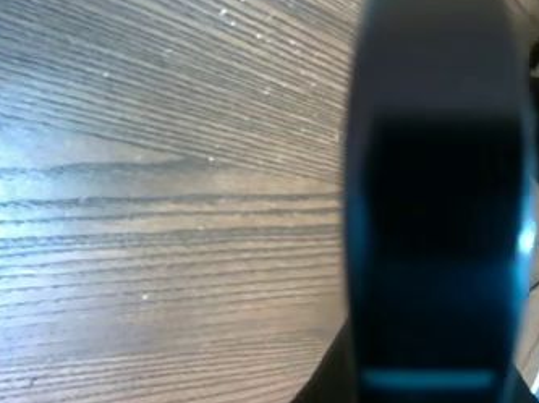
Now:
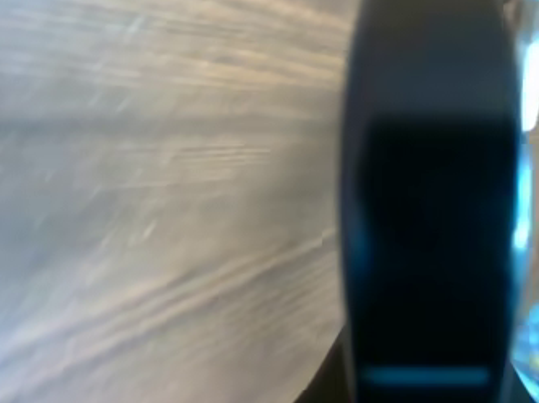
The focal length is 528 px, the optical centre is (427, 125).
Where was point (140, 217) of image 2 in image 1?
[335, 124]
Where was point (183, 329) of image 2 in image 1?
[320, 240]
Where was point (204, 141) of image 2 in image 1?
hidden
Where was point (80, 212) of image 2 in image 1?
[299, 98]
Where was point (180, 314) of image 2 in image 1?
[324, 226]
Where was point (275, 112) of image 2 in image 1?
hidden
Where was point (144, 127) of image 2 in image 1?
hidden
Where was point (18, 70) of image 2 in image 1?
out of view
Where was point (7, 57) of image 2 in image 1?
out of view
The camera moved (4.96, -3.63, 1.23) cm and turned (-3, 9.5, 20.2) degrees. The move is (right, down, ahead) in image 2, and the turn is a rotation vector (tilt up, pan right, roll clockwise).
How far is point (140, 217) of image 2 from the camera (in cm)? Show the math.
In image 1: (335, 124)
Lens distortion: small
Corrected for the turn = (335, 124) rotated by (3, -9.5, -20.2) degrees = (244, 145)
Disparity in x = 244 − 140 = 104 px
Pixels from centre = 244 − 427 = -183 px
Depth = (focal length × move right − pixels from centre × move ahead) ÷ disparity = (528 × 4.96 − (-183) × 1.23) ÷ 104 = (2618.88 − (-225.09)) ÷ 104 = 2843.97 ÷ 104 = 27.3 cm
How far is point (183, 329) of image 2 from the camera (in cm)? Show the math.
In image 1: (320, 240)
Lens distortion: small
Corrected for the turn = (320, 240) rotated by (3, -9.5, -20.2) degrees = (273, 262)
Disparity in x = 273 − 183 = 90 px
Pixels from centre = 273 − 427 = -154 px
Depth = (focal length × move right − pixels from centre × move ahead) ÷ disparity = (528 × 4.96 − (-154) × 1.23) ÷ 90 = (2618.88 − (-189.42)) ÷ 90 = 2808.3 ÷ 90 = 31.2 cm
